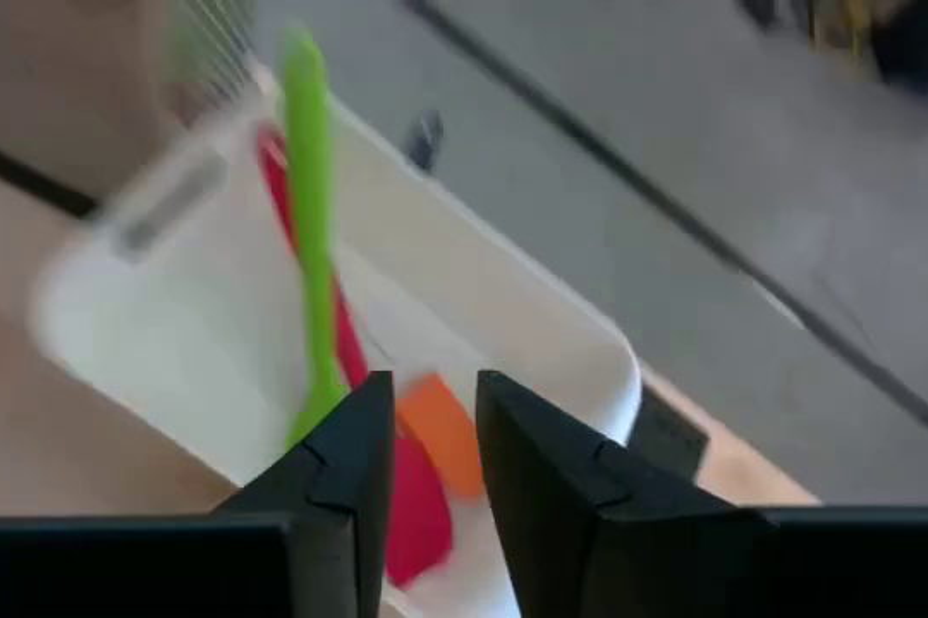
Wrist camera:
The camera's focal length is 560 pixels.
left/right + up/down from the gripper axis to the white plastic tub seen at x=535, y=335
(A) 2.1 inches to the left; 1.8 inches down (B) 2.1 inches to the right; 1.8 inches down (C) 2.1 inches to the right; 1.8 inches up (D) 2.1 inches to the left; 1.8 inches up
(B) 2.1 inches to the right; 1.8 inches down

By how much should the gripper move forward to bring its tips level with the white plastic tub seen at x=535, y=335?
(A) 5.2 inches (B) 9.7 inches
(A) 5.2 inches

